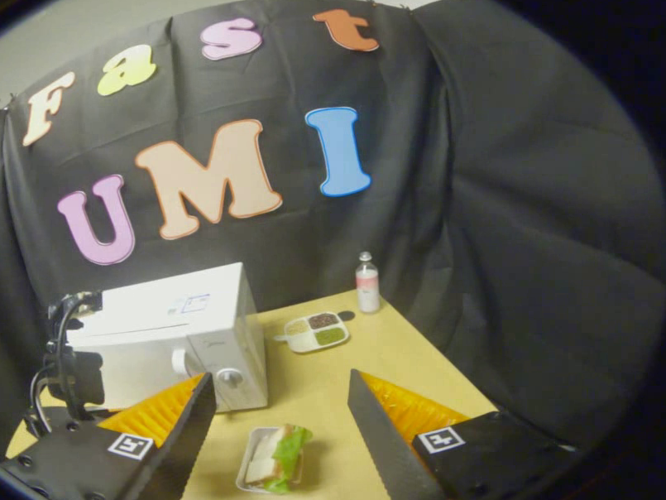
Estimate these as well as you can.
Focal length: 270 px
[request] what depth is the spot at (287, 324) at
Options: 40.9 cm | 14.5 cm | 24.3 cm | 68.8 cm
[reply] 68.8 cm
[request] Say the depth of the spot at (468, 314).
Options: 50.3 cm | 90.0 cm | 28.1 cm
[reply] 90.0 cm
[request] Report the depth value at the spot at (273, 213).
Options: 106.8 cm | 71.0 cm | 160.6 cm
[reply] 71.0 cm
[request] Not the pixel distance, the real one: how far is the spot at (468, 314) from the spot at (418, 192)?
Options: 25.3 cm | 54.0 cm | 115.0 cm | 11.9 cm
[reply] 54.0 cm
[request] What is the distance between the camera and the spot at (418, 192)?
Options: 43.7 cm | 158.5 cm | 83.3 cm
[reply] 83.3 cm
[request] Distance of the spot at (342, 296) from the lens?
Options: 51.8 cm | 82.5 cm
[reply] 82.5 cm
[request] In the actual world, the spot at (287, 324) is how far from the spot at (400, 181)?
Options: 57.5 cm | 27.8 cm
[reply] 57.5 cm
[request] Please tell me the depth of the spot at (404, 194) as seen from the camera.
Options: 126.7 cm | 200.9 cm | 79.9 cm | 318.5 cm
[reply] 79.9 cm
